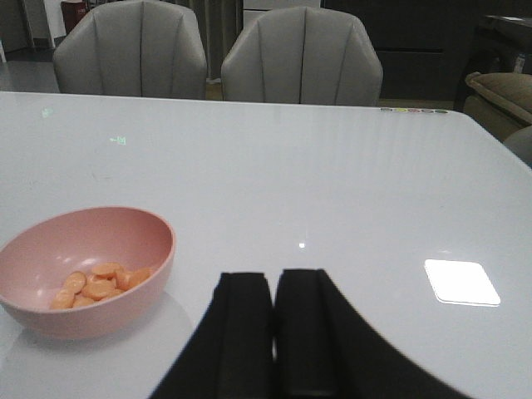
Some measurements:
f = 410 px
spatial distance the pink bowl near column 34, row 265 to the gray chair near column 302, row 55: 108.8 cm
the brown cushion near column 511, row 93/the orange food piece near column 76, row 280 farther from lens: The brown cushion
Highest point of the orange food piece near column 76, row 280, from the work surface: 1.8 cm
